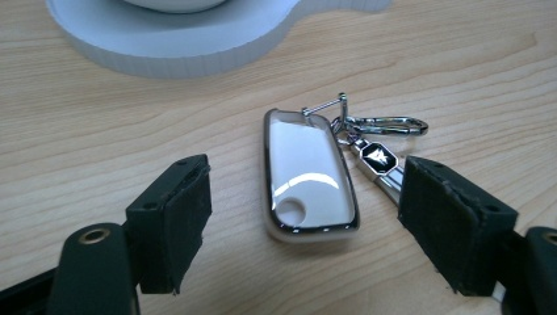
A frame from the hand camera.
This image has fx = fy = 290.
1. the white key fob near (310, 206), width
Measure in m.
The white key fob near (310, 206): about 0.039 m.
